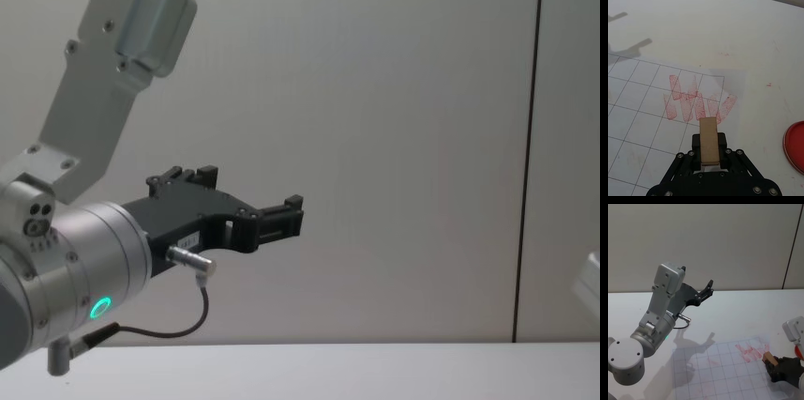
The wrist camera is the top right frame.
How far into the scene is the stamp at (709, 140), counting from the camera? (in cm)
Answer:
The stamp at (709, 140) sits about 16 centimetres away.
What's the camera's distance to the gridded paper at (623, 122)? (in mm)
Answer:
I'd say 221 millimetres.
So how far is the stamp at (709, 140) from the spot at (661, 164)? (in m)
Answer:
I'd say 0.09 metres.
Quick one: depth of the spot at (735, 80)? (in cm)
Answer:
25 centimetres or so.
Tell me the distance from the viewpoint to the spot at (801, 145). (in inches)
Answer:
About 8 inches.
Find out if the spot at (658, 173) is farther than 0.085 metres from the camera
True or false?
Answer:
True.
